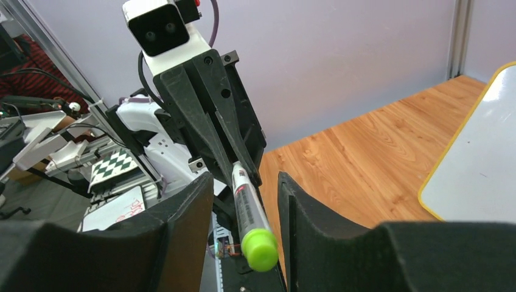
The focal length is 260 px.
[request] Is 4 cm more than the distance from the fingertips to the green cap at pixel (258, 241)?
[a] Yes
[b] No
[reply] [b] No
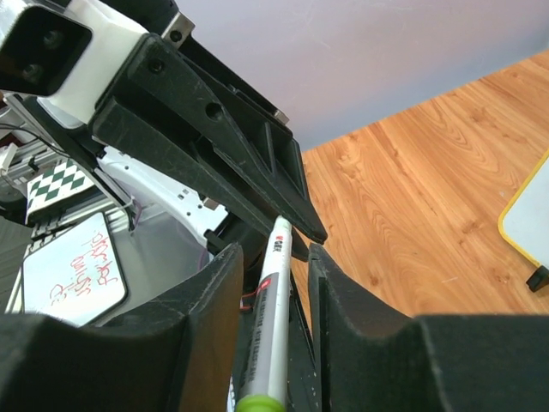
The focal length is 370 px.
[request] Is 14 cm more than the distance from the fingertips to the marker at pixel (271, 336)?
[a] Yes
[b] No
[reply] [a] Yes
